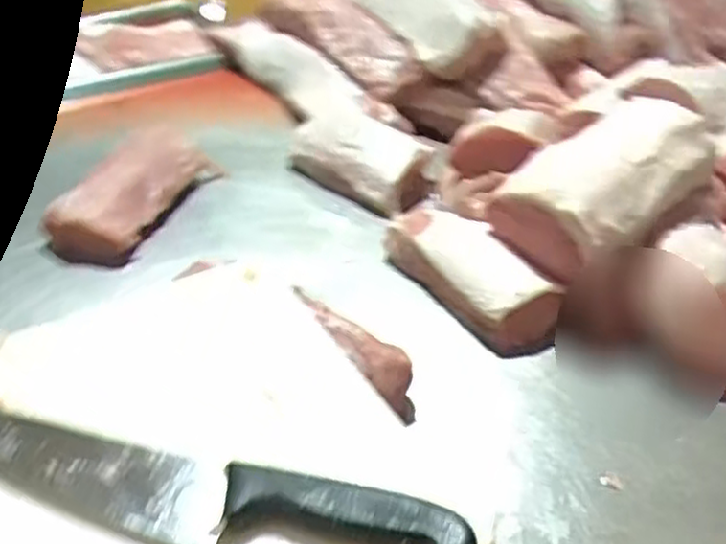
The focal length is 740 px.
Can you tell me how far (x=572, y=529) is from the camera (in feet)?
1.873

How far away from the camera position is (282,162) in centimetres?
100.3

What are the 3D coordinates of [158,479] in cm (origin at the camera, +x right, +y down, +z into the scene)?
(-11.3, 11.4, 41.0)

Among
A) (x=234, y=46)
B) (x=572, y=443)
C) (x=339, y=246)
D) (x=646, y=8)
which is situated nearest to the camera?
(x=572, y=443)

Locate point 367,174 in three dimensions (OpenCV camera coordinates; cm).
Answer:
(0.5, -12.1, 92.1)

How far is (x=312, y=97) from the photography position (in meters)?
1.105

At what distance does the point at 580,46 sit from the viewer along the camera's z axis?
3.637ft

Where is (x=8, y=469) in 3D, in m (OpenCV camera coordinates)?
(-0.201, 0.112, 0.420)

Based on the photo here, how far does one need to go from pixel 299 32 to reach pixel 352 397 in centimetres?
78.5

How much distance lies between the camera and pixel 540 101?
103.2cm

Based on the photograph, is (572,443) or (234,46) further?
(234,46)

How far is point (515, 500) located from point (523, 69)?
2.276 feet

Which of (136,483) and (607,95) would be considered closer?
(136,483)

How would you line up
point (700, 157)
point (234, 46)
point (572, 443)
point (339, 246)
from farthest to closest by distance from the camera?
point (234, 46) → point (339, 246) → point (700, 157) → point (572, 443)

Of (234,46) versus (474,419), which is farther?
(234,46)

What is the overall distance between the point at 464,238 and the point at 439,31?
51.4 centimetres

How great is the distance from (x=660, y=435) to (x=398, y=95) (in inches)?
26.11

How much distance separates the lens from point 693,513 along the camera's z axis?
1.916 feet

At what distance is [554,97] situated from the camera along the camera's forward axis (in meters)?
1.023

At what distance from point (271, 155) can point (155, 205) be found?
0.198 metres

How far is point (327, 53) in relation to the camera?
3.741 feet

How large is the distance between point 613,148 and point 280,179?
431 millimetres

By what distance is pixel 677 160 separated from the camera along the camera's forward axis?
2.399ft
